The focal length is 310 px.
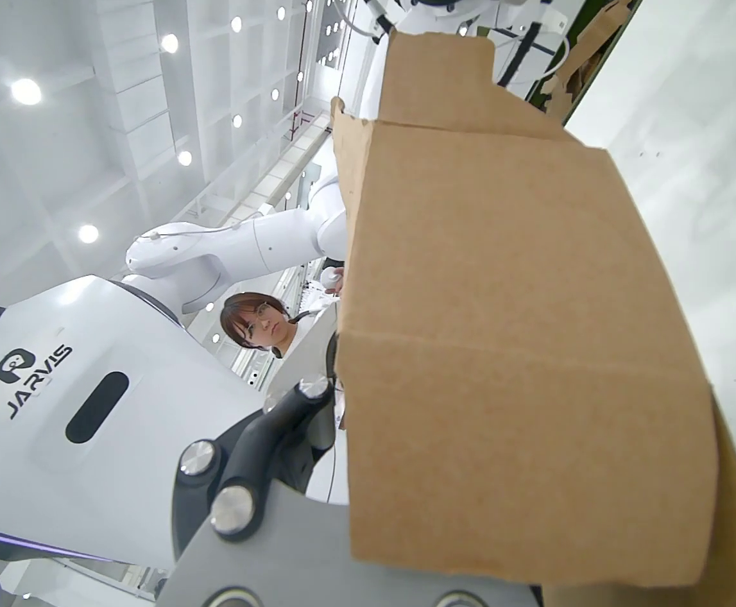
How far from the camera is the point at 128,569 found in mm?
4057

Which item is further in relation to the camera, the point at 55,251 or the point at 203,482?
the point at 55,251

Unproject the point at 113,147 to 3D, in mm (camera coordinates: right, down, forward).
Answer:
(-3280, -2000, 3593)

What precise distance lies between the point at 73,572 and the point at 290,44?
372.59 inches

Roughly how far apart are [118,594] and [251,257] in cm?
629.9

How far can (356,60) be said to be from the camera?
5819 millimetres

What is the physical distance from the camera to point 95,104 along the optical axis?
10.569 feet

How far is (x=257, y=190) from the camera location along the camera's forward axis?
6.06 metres

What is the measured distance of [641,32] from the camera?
12.48 inches

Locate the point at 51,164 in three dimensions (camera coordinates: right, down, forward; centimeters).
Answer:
(-356.2, -156.0, 302.1)

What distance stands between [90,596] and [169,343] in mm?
6192

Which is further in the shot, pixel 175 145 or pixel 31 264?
pixel 175 145

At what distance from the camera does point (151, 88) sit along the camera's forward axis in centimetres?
363.8

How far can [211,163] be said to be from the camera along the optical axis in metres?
5.03

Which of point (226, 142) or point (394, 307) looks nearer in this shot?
point (394, 307)

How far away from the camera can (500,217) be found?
7.6cm

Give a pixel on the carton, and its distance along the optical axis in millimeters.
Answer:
(511,359), 57 millimeters

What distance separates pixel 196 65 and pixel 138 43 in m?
0.87
